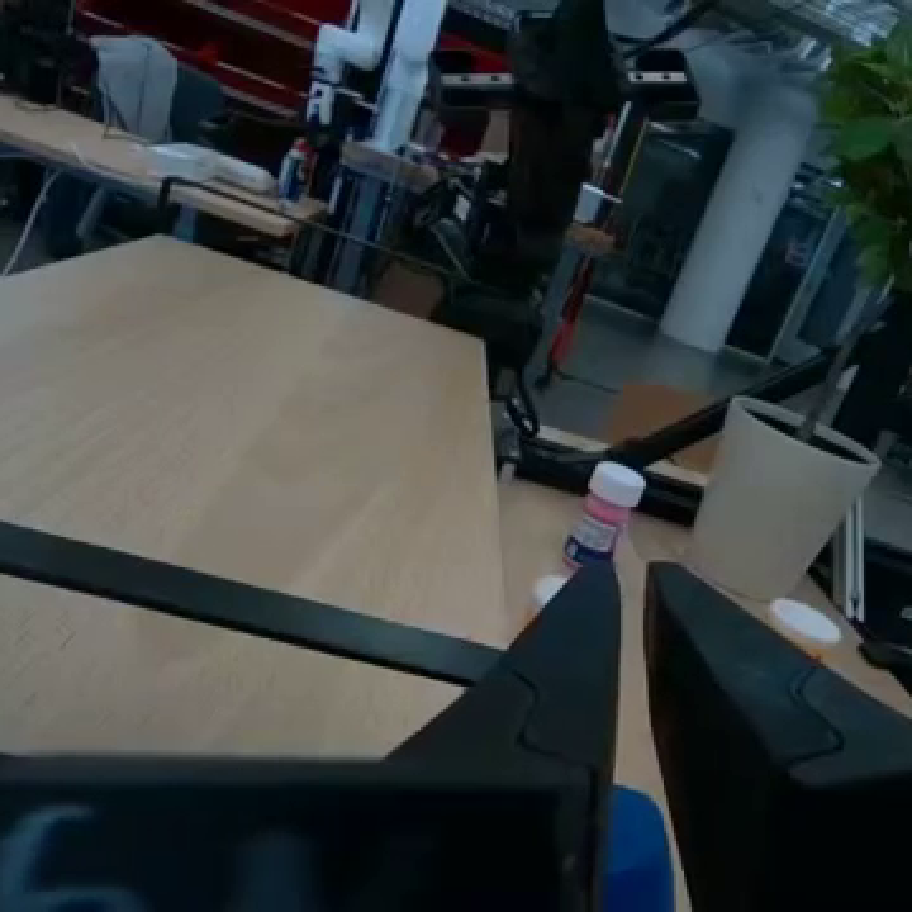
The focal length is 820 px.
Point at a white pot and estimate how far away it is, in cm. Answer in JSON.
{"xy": [784, 482], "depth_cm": 64.1}
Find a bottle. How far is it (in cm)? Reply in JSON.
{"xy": [616, 480], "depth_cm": 59.4}
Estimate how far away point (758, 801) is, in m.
0.07
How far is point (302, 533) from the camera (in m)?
0.21
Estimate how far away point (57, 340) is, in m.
0.26
